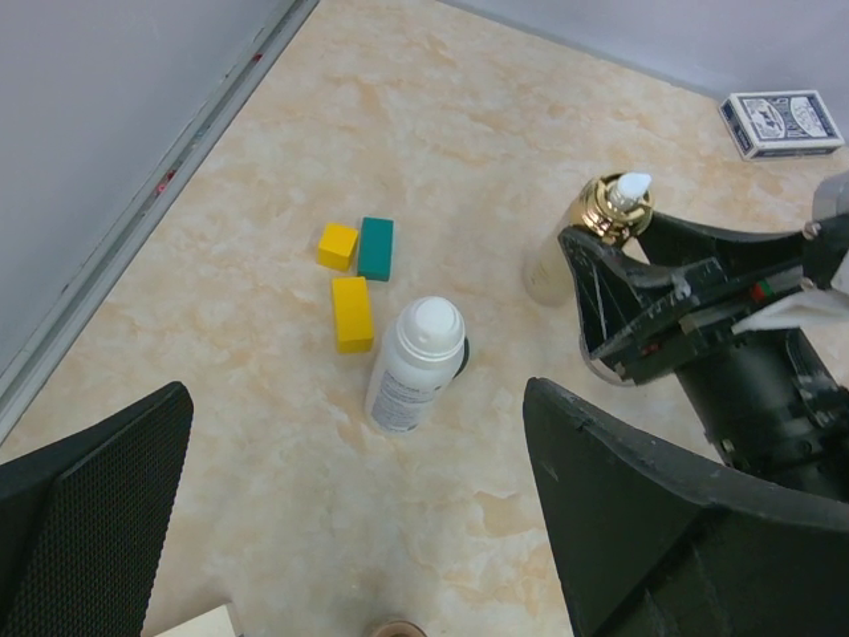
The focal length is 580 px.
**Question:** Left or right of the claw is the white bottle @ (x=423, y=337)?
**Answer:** Right

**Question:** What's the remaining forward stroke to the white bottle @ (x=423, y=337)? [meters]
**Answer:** 0.084m

